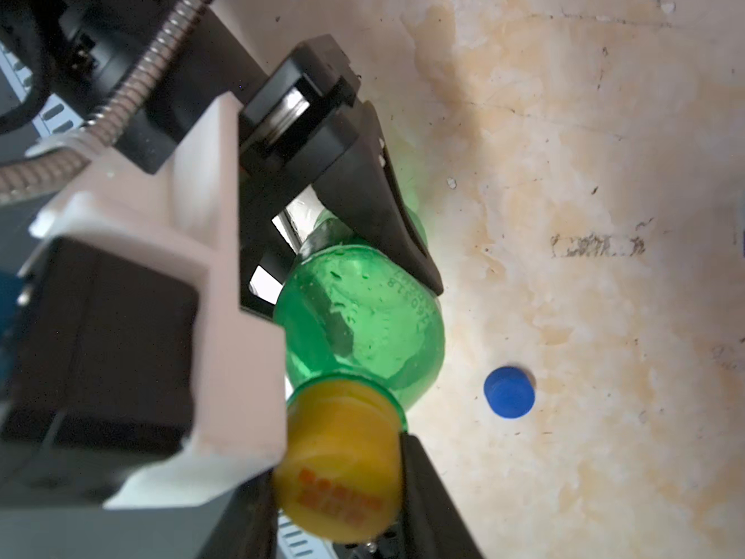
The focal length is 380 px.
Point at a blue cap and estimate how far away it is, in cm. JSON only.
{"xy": [510, 392], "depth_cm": 26.5}
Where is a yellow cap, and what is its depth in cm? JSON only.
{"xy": [339, 479], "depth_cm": 7.9}
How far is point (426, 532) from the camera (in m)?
0.067
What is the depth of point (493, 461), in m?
0.293
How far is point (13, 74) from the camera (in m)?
0.250
